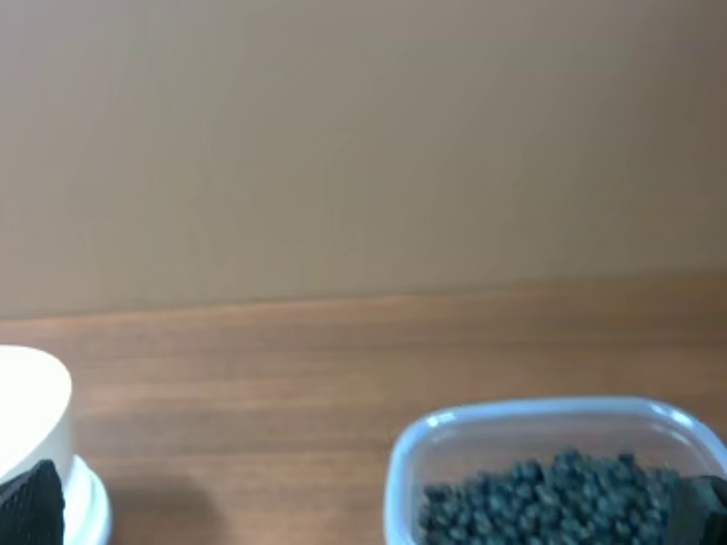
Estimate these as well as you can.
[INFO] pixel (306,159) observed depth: 600 millimeters
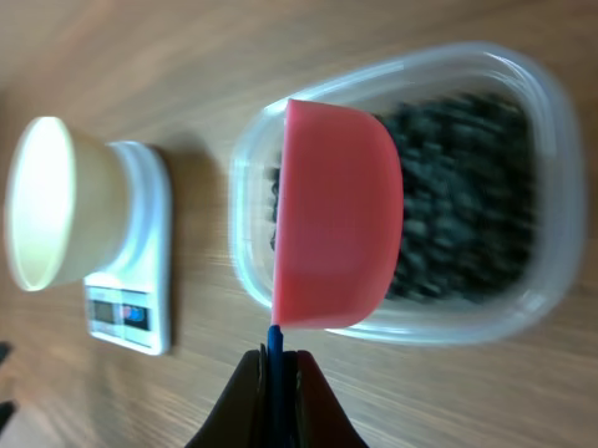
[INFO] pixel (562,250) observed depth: 135 millimeters
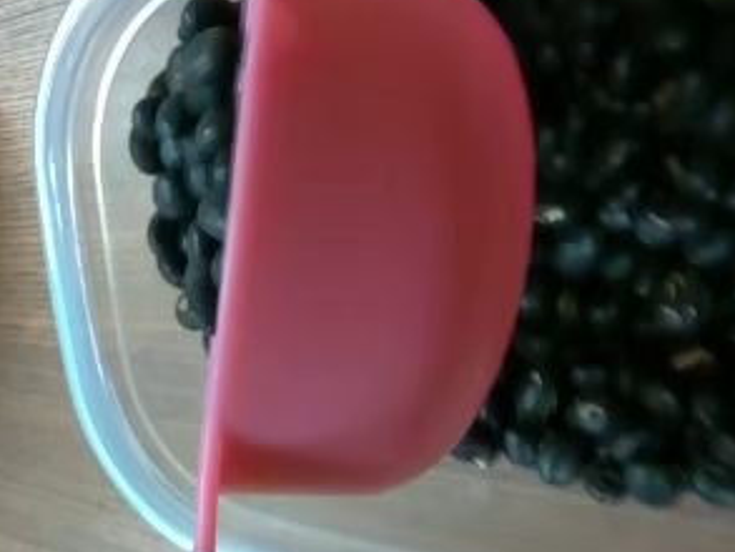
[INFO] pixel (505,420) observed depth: 164 millimeters
